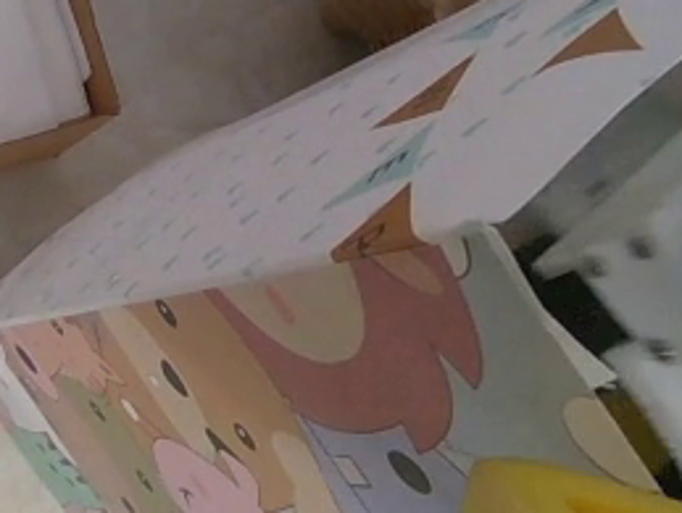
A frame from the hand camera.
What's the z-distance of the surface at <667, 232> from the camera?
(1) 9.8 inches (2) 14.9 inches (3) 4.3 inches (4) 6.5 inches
4
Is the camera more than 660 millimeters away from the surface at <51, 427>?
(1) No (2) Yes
1
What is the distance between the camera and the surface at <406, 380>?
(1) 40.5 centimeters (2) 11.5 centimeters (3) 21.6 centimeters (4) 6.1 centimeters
2
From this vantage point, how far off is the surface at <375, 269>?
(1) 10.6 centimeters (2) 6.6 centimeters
1
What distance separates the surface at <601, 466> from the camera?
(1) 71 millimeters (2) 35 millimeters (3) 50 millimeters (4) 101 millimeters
4
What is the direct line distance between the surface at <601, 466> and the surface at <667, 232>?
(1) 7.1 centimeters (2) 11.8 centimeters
1
